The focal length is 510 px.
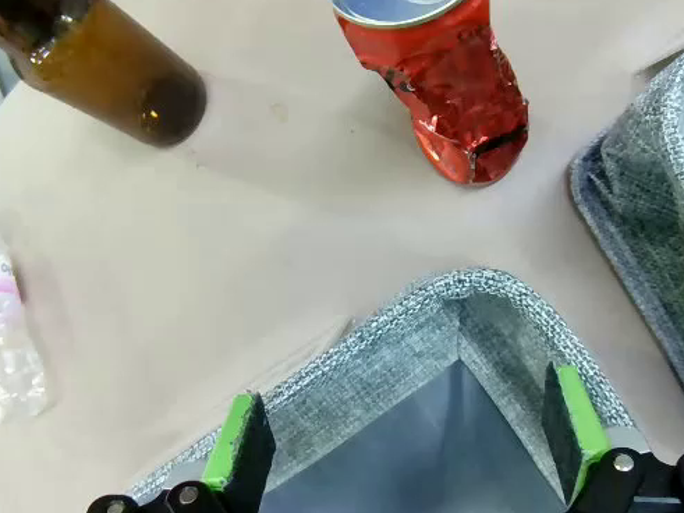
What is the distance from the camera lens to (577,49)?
0.779 ft

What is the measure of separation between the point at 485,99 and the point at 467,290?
0.075 meters

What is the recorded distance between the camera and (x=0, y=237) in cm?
30.5

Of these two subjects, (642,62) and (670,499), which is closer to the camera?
(670,499)

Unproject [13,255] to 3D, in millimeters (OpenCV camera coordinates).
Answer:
(-236, 0, 311)

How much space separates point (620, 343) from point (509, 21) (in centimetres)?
17.8

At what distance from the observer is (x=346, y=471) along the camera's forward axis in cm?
23.5

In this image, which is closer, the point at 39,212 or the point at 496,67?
the point at 496,67

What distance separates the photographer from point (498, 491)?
0.217 m

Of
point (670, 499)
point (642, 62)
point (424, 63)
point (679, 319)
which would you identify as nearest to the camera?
point (670, 499)

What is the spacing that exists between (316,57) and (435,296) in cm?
17.6

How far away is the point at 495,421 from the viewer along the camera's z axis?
0.220 meters

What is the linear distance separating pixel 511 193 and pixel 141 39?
0.659 feet

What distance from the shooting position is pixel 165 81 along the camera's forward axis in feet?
0.804

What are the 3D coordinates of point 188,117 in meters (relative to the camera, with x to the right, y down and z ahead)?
(-0.087, -0.080, 0.273)

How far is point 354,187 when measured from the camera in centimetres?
25.8

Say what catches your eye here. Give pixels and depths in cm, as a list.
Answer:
- red can [436,55]: 14.6 cm
- Plastic basket [665,165]: 12.7 cm
- Bottle basket [442,292]: 15.5 cm
- table [213,262]: 27.1 cm
- brown bottle [74,45]: 18.8 cm

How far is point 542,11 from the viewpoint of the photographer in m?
0.244
